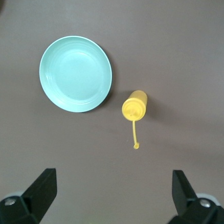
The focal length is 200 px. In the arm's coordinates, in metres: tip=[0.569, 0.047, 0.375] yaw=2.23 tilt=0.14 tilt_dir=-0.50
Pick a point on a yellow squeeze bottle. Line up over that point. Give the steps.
Yellow squeeze bottle: at (134, 106)
Spot straight below the gripper: (137, 112)
Offset right in the image ≈ -0.006 m
Offset up in the image ≈ 0.012 m
Image right, in the arm's axes = (cos(yaw), sin(yaw)) = (cos(2.23), sin(2.23)) = (-0.612, 0.790)
Image up, in the arm's axes = (-sin(yaw), cos(yaw)) = (-0.790, -0.612)
Move = offset right * image right + offset up * image up = -0.006 * (-0.612, 0.790) + 0.012 * (-0.790, -0.612) = (-0.006, -0.012) m
Goal = tip + move = (0.569, 0.047) + (-0.006, -0.012) = (0.563, 0.035) m
Length of the move = sqrt((-0.006)^2 + (-0.012)^2) = 0.013 m
Already lined up (within 0.02 m)? 0.013 < 0.02, so yes
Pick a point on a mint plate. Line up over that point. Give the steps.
Mint plate: at (75, 73)
Spot straight below the gripper: (137, 112)
Offset right in the image ≈ -0.180 m
Offset up in the image ≈ 0.071 m
Image right, in the arm's axes = (cos(yaw), sin(yaw)) = (cos(2.23), sin(2.23)) = (-0.612, 0.790)
Image up, in the arm's axes = (-sin(yaw), cos(yaw)) = (-0.790, -0.612)
Move = offset right * image right + offset up * image up = -0.180 * (-0.612, 0.790) + 0.071 * (-0.790, -0.612) = (0.054, -0.186) m
Goal = tip + move = (0.569, 0.047) + (0.054, -0.186) = (0.623, -0.139) m
Length of the move = sqrt(0.054^2 + (-0.186)^2) = 0.194 m
Already lined up (within 0.02 m)? 0.194 >= 0.02, so no
